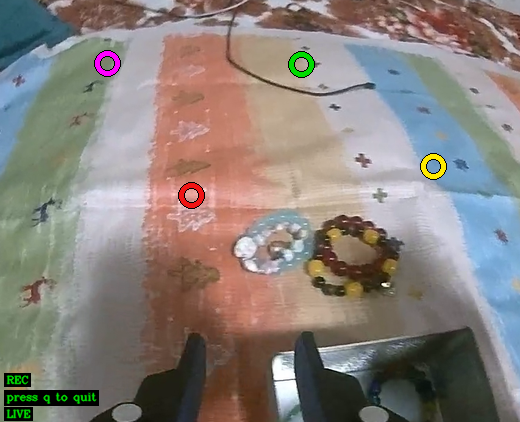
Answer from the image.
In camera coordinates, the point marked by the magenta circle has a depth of 512 millimeters.
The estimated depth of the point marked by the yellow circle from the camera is 422 millimeters.
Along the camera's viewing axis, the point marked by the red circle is 350 millimeters out.
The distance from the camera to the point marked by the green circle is 548 millimeters.
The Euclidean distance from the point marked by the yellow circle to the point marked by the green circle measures 257 millimeters.
